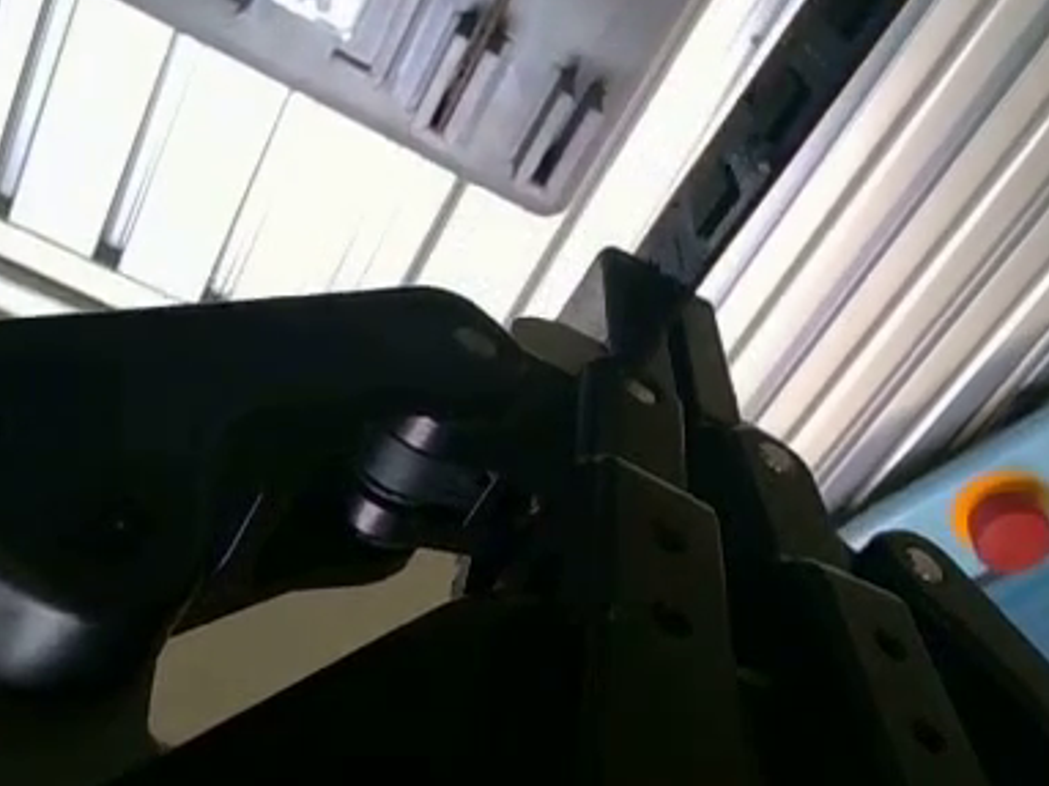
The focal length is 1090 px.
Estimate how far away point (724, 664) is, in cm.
7.9
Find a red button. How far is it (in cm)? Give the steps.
Pixel: (1009, 524)
Edges: (999, 494), (1024, 567)
Apparent span = sqrt((1024 - 999)^2 + (567 - 494)^2) = 77 px
Actual span: about 2.9 cm
Distance from the camera = focal length * actual span / apparent span = 1090 * 2.9 / 77 = 41.1 cm
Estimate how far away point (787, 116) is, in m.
0.143
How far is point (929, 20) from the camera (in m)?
0.347
